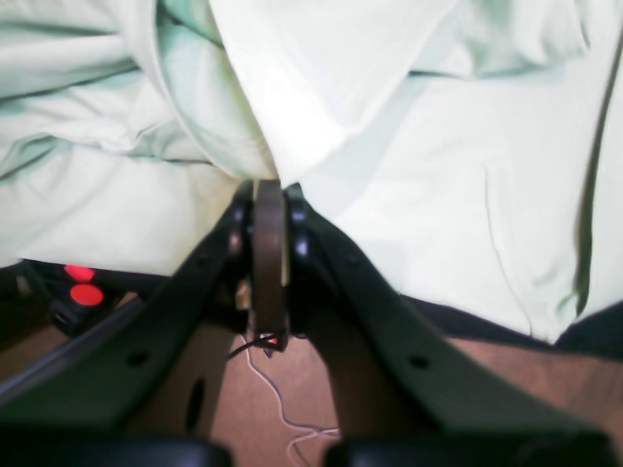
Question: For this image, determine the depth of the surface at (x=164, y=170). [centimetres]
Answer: 23.3

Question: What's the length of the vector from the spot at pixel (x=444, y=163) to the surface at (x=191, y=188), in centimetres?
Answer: 15.5

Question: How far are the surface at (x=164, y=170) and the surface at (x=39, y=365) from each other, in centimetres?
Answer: 21.5

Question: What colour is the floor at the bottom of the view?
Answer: Reddish brown

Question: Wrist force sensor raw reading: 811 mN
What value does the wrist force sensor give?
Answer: The wrist force sensor reads 811 mN.

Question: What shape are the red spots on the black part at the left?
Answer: Round or oval

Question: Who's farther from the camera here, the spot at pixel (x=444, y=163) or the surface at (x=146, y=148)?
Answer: surface at (x=146, y=148)

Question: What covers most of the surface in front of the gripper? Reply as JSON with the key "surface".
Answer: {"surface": "pale, wrinkled fabric"}

